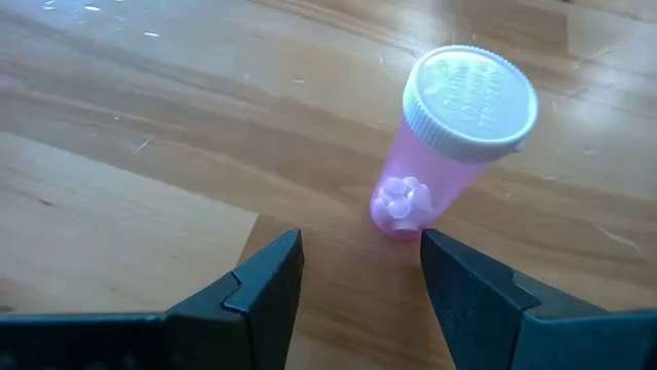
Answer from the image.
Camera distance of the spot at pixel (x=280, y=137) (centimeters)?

12.9 cm

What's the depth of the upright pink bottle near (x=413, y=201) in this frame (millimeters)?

93 mm

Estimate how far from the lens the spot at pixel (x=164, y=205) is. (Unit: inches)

4.5 in

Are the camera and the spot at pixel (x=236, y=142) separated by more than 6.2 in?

No

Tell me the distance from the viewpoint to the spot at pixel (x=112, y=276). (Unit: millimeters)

102 mm

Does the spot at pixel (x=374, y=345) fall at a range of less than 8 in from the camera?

Yes

